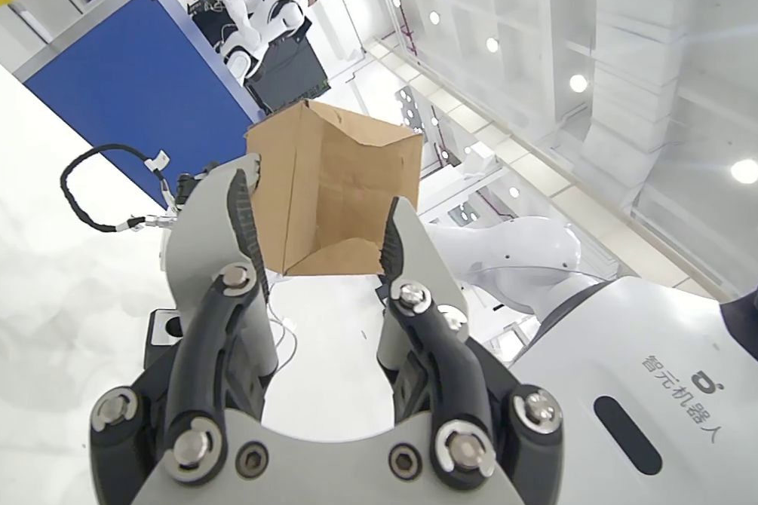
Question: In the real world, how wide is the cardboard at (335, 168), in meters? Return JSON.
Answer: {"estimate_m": 0.087}

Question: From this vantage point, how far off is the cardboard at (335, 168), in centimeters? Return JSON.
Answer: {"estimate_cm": 16.4}

